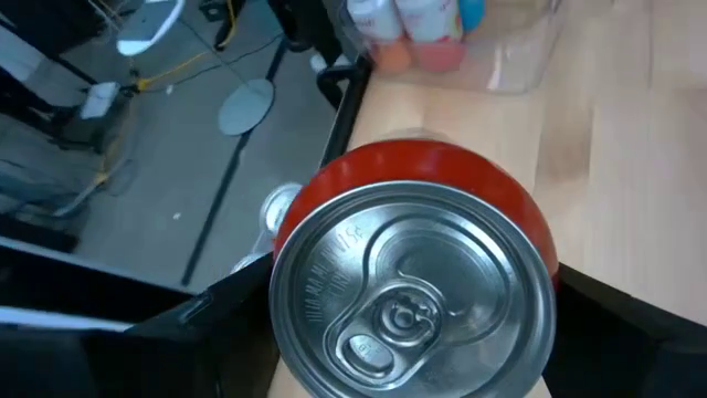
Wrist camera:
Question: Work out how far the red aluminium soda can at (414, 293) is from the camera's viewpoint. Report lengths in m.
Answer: 0.070

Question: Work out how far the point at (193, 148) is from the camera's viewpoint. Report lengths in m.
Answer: 2.205

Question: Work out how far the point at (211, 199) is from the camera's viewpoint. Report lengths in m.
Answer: 1.947

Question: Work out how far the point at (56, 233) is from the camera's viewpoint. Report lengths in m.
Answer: 2.343

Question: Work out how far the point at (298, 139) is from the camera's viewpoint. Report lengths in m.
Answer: 1.855

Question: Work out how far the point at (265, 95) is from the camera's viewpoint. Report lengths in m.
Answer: 2.095

